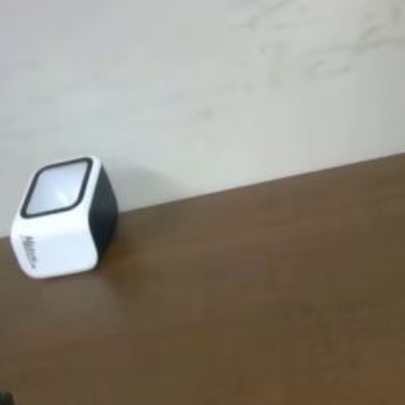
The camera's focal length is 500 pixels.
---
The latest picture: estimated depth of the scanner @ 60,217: 51.6cm.
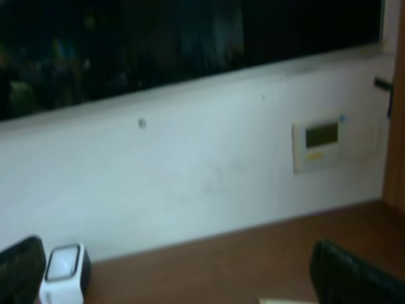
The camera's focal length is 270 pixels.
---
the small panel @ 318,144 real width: 12.2cm.
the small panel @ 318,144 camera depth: 65.0cm.
